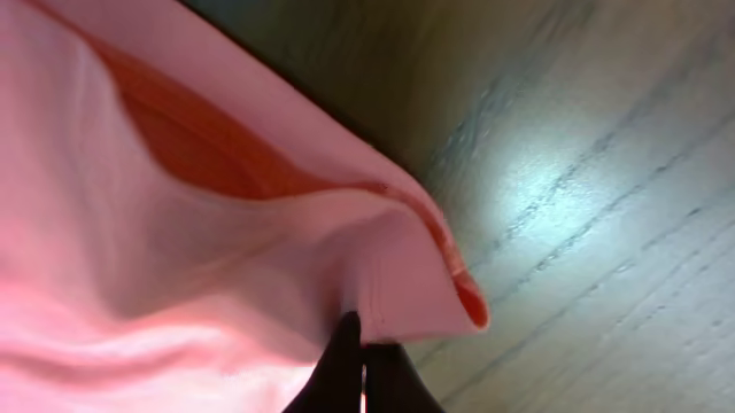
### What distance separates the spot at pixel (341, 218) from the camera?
8.0 cm.

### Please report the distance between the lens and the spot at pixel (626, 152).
7.1 cm.

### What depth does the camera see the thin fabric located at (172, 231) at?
8.4 cm.

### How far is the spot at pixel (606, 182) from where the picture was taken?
7.4 cm.

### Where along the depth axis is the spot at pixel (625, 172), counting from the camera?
7.3 cm.

